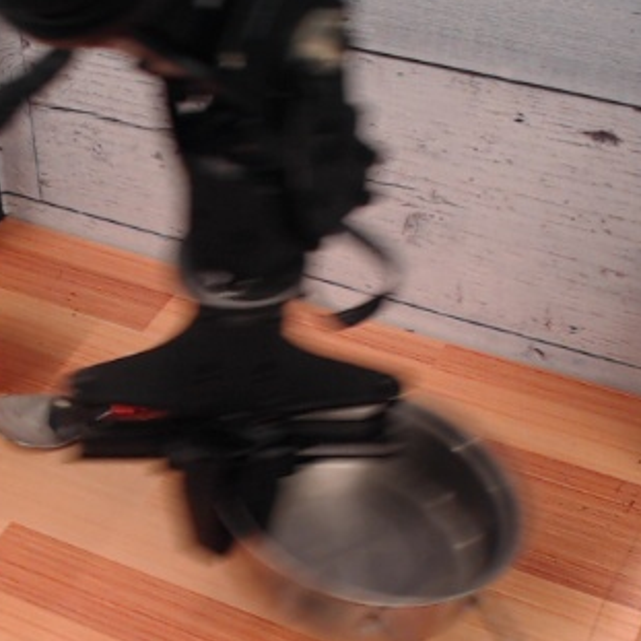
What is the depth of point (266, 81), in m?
0.277
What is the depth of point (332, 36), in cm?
29.1
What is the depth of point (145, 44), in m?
0.248
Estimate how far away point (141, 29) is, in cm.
24.5
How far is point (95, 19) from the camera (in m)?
0.223
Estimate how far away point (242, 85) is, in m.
0.273
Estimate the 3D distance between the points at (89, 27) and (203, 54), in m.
0.044
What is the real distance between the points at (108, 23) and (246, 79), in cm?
5.5
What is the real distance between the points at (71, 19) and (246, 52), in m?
0.050
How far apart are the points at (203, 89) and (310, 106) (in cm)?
3.3
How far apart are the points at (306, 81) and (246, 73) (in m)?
0.026
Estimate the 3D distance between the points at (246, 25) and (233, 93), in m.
0.014
